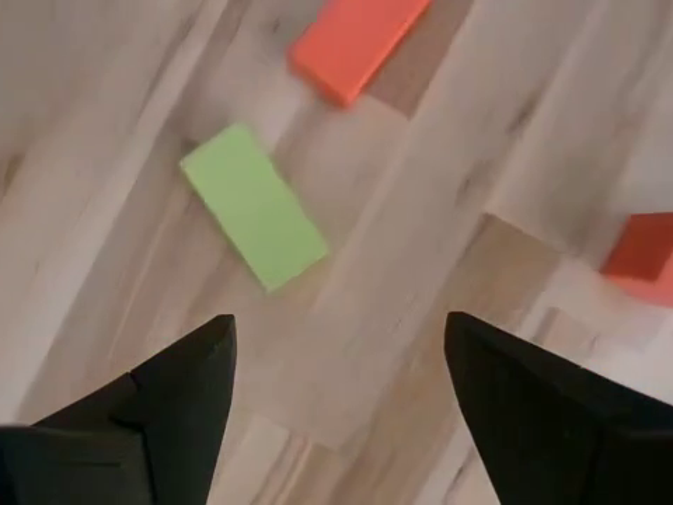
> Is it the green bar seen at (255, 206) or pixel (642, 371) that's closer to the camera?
The green bar seen at (255, 206)
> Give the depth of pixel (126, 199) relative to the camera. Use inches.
7.1 inches
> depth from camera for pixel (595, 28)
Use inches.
7.7 inches
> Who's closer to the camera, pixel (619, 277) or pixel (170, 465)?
Pixel (170, 465)
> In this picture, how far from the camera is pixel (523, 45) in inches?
7.6 inches
